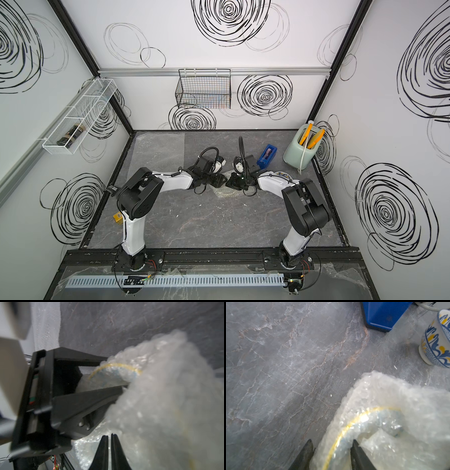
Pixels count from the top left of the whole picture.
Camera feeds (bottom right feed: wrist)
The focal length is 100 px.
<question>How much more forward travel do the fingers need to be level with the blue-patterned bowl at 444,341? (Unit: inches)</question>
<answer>About 4.6 in</answer>
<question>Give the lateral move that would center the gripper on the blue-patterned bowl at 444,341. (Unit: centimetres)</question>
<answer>Right: 19.3 cm</answer>
